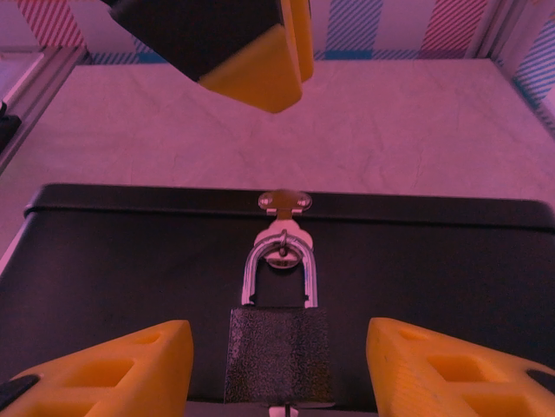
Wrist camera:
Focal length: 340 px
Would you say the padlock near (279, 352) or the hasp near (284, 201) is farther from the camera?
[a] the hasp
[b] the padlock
[a]

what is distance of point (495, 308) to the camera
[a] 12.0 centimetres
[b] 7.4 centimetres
[a]

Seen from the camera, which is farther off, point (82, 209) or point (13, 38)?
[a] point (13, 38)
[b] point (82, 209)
[a]

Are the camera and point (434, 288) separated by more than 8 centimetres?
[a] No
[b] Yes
[b]

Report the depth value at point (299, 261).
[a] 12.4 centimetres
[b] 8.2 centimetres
[a]

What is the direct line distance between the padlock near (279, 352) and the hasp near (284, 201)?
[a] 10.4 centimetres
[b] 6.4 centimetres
[b]

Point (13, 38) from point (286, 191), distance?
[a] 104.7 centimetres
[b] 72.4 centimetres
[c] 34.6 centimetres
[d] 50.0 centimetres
[b]

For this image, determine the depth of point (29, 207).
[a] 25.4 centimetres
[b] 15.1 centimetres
[b]

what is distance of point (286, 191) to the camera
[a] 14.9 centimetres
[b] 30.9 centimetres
[a]

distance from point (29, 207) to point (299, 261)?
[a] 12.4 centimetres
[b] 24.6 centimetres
[a]

